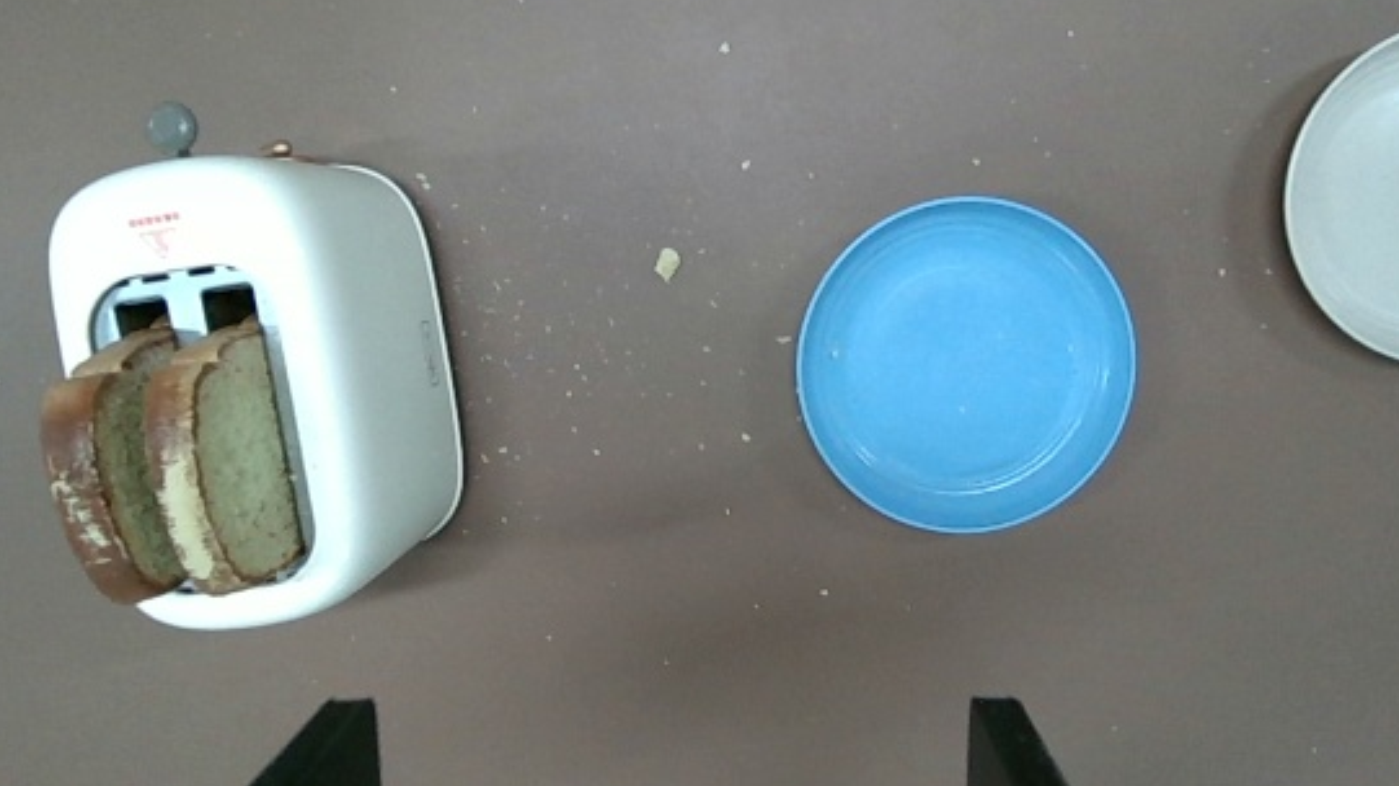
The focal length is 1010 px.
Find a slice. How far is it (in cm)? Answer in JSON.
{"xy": [102, 492], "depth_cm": 39.0}
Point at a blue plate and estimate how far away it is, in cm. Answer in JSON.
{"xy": [965, 355], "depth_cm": 60.2}
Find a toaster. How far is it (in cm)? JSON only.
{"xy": [205, 241], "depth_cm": 44.9}
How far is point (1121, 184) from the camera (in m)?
0.592
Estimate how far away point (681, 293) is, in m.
0.607
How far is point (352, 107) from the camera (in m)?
0.601
